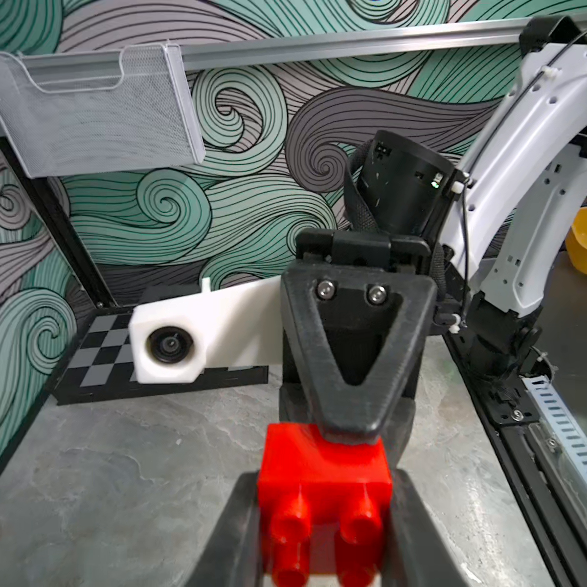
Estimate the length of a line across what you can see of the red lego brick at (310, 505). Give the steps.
Actual size ≈ 3.0 cm
Opposite edges: (259, 505), (389, 505)
Size in pixels = 389 - 259 = 130 px
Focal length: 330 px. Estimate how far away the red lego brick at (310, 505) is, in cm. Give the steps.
Distance from the camera = focal length * actual size / size in pixels = 330 * 3.0 / 130 = 7.6 cm
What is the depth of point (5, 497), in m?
0.448
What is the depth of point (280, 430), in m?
0.091
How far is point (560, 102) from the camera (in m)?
0.262
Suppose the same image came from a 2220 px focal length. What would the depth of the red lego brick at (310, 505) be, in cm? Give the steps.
Distance from the camera = focal length * actual size / size in pixels = 2220 * 3.0 / 130 = 51.2 cm
